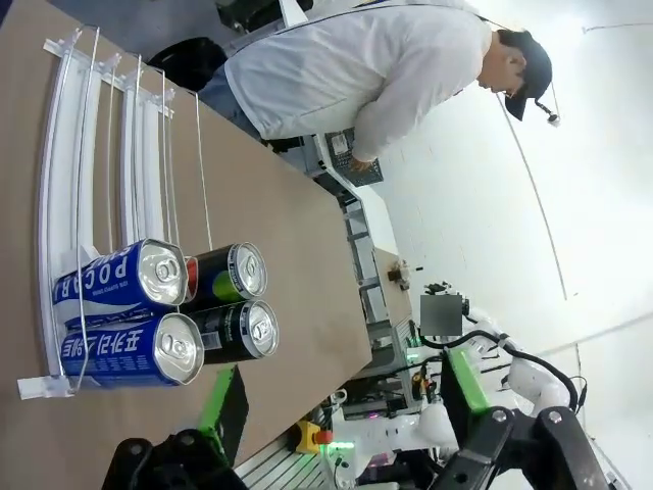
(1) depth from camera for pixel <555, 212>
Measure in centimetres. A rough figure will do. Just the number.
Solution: 411
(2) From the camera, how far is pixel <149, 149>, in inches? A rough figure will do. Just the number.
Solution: 17
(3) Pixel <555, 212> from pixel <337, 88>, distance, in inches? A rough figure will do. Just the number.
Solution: 168
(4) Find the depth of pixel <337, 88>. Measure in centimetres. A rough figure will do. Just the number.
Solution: 92
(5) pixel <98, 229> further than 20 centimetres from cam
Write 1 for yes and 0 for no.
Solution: 1
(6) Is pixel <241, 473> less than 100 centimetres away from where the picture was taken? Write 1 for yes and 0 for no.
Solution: 1
